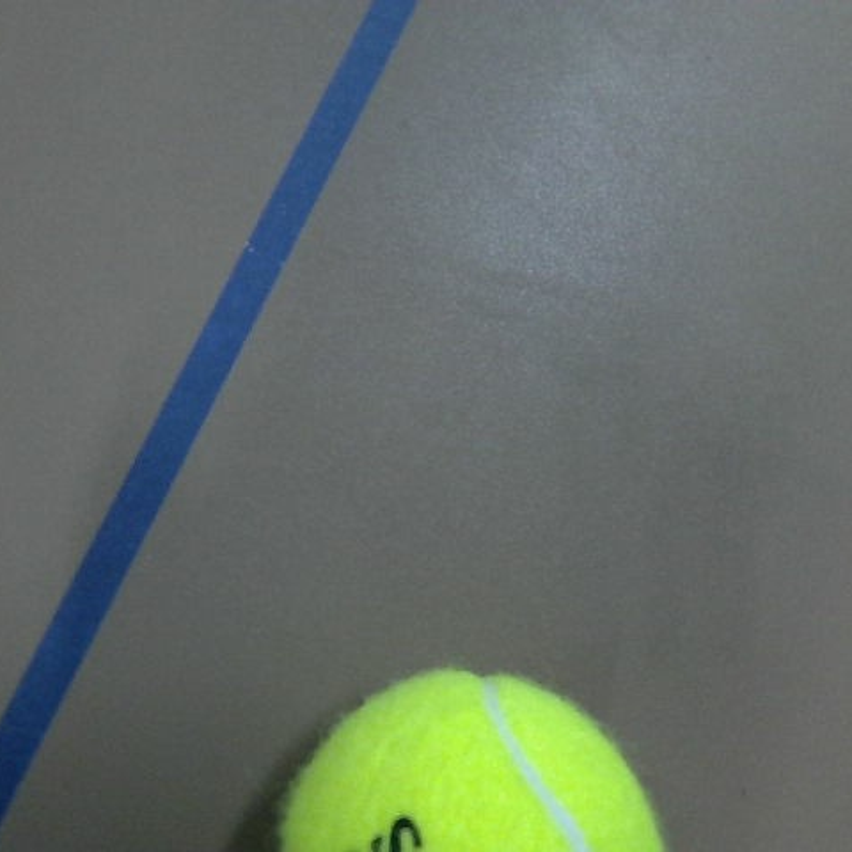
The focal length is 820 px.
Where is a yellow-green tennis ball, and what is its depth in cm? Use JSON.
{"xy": [453, 762], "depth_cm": 13.3}
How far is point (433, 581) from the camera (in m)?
0.190
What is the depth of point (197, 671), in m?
0.182
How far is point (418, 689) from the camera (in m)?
0.151
